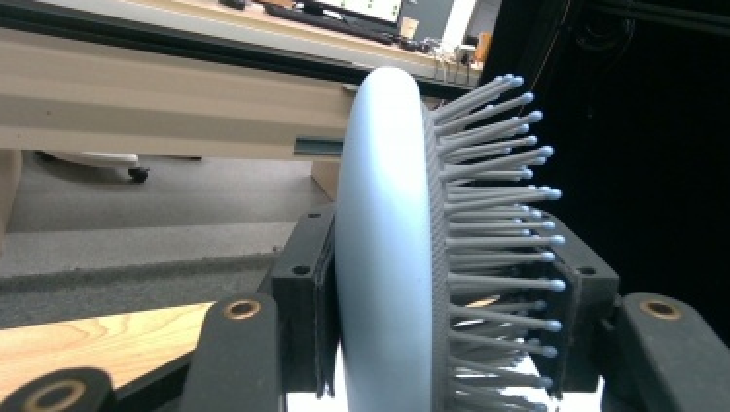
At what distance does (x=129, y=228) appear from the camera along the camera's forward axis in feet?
4.73

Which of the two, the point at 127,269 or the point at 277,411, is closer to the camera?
the point at 277,411

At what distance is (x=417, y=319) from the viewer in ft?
0.23

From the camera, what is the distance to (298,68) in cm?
94.3

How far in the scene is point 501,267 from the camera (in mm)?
88

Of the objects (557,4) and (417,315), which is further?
(557,4)

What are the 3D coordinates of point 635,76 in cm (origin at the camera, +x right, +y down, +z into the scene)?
(76.5, -36.6, 116.1)

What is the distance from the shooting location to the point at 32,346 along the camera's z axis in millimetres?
298

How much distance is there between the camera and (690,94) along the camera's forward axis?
103.7 centimetres

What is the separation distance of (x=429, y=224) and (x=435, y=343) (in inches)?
0.80

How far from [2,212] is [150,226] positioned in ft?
1.26

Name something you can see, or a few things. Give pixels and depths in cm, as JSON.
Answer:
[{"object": "hairbrush", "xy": [382, 251], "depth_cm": 7.2}]

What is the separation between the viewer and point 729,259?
97.6 centimetres

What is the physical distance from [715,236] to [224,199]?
162.9 cm

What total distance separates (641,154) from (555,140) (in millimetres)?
268

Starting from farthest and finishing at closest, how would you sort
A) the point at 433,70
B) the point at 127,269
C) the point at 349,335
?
the point at 433,70
the point at 127,269
the point at 349,335

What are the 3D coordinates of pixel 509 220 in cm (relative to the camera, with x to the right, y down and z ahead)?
(3.1, 0.3, 9.0)

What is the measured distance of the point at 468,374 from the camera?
0.265 feet
